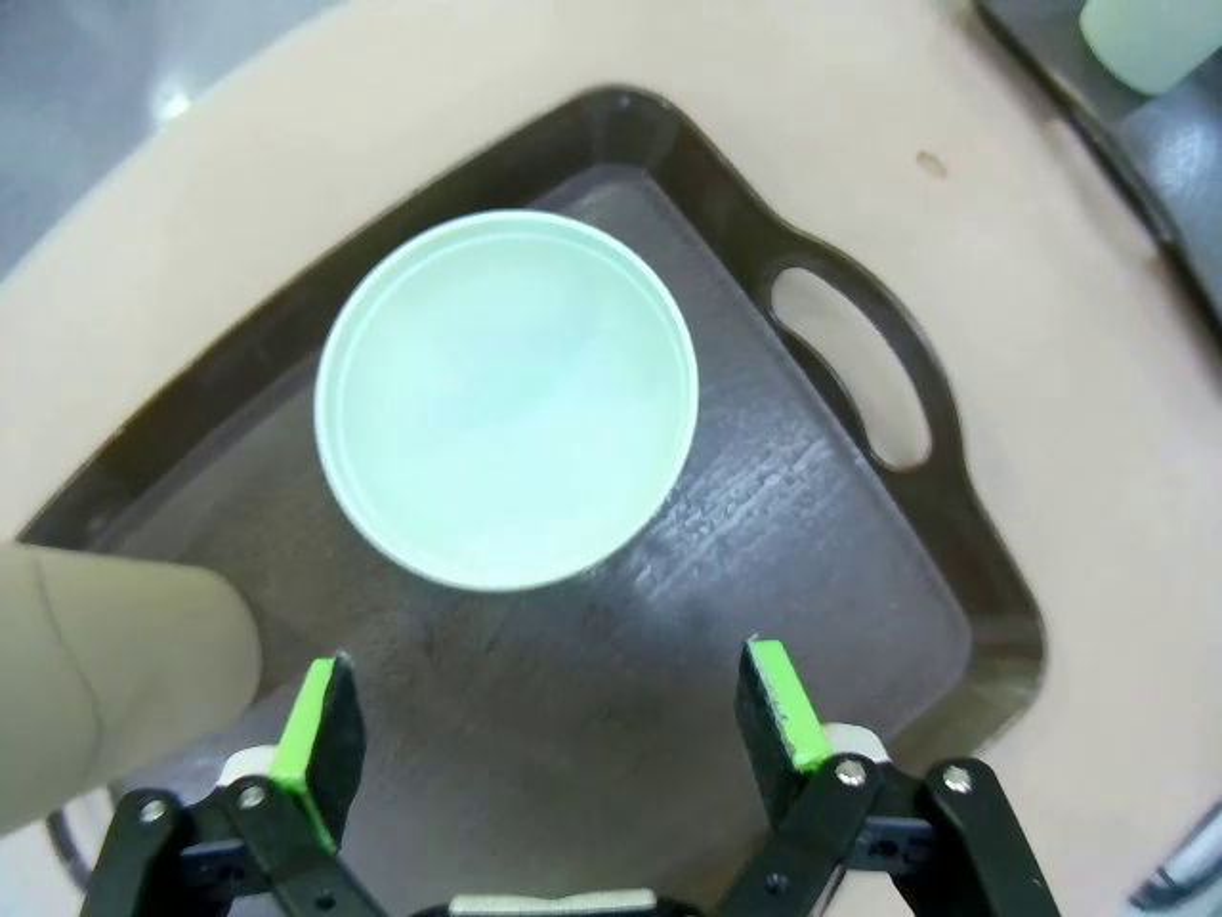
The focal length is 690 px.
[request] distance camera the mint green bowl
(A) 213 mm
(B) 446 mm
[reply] A
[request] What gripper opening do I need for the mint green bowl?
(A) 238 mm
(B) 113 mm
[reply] B
